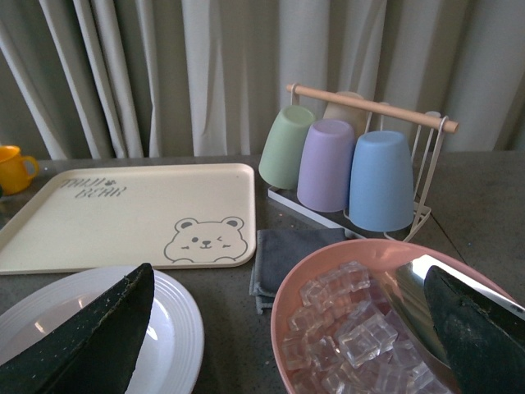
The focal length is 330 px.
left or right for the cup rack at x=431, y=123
Right for the cup rack at x=431, y=123.
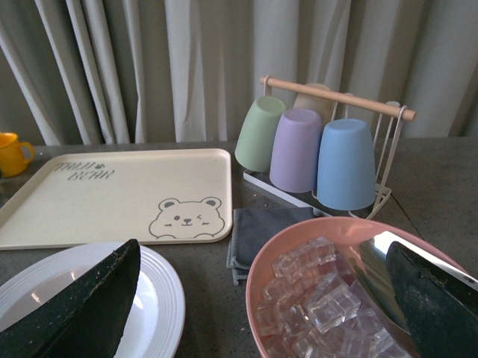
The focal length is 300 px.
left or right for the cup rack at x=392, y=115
Right for the cup rack at x=392, y=115.
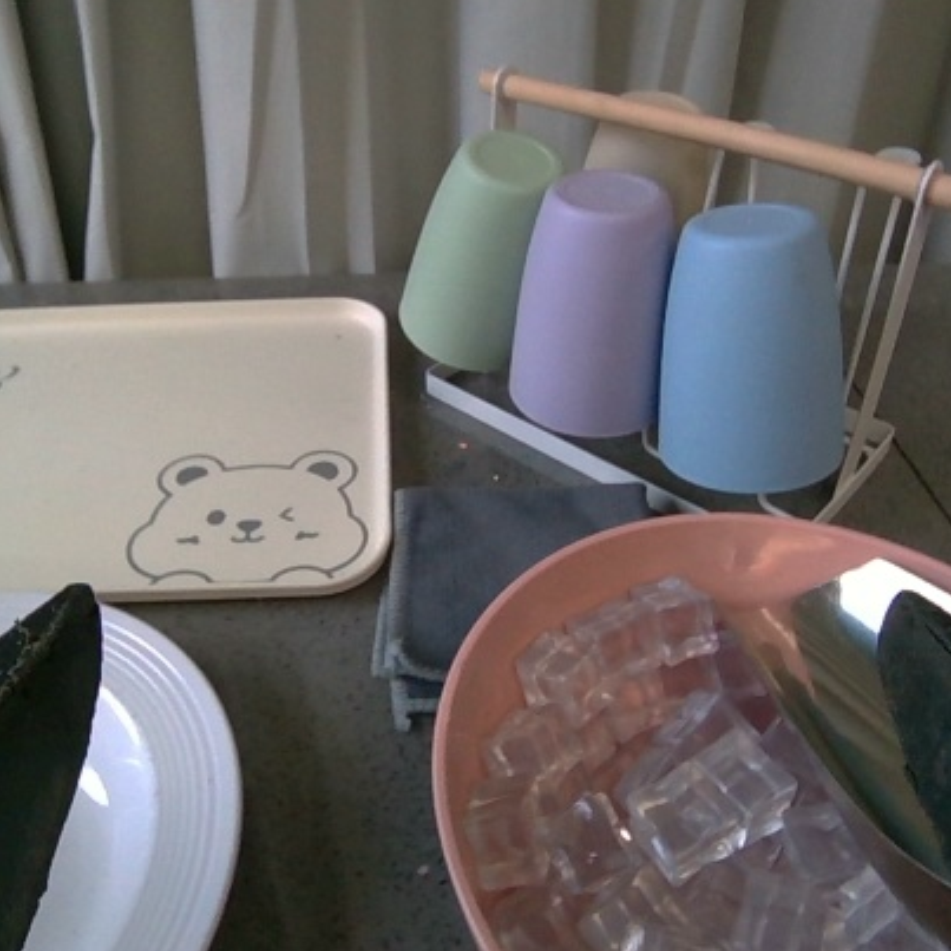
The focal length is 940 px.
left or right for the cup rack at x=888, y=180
Right for the cup rack at x=888, y=180.
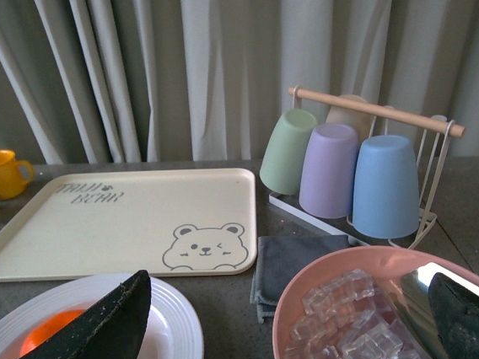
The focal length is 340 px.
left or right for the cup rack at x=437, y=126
Right for the cup rack at x=437, y=126.
